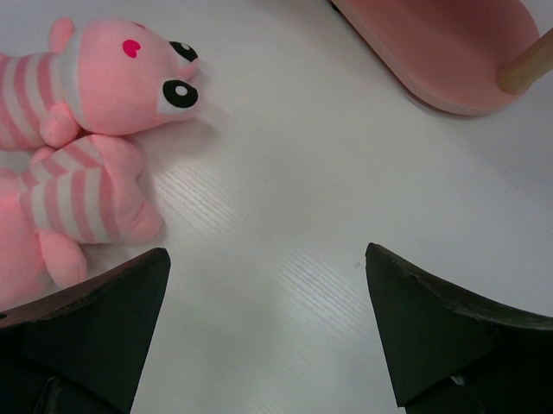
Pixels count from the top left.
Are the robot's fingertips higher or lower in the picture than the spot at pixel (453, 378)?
The robot's fingertips are higher in the picture.
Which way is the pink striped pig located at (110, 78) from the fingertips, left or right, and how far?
The left/right gap between the gripper fingers and the pink striped pig located at (110, 78) measures 12.3 centimeters left.
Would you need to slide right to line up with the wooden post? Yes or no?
Yes.
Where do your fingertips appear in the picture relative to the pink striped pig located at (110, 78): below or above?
In the picture, the fingertips are below the pink striped pig located at (110, 78).
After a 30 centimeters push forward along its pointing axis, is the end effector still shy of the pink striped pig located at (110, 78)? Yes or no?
No.
